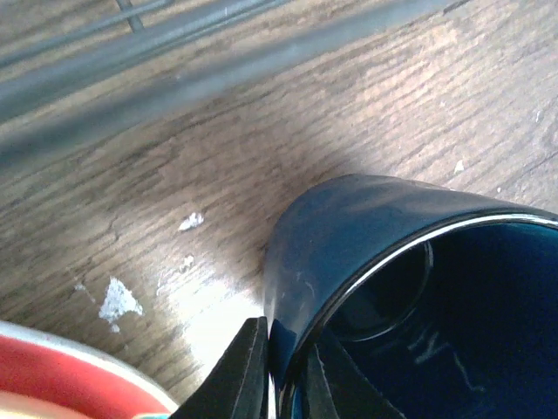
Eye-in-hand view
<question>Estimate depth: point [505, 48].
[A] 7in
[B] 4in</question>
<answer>[A]</answer>
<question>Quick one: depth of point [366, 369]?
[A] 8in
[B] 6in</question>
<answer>[B]</answer>
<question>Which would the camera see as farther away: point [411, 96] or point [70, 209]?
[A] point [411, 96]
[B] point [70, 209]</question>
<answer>[A]</answer>
